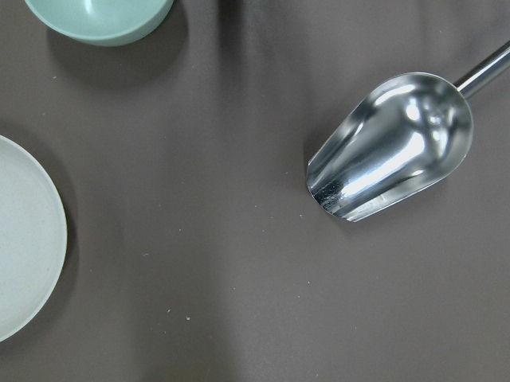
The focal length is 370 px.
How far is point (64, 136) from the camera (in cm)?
35.1
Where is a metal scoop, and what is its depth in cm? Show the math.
Pixel: (406, 137)
Edges: (390, 78), (441, 179)
Size in pixels = √((441 - 390)² + (179 - 78)²) = 113 px
Real size ≈ 9.9 cm
Depth = focal length · real size / size in pixels = 370 · 9.9 / 113 = 32.4 cm
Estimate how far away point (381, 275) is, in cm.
34.9
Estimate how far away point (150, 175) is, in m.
0.350
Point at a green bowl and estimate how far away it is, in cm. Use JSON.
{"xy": [105, 23], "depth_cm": 35.0}
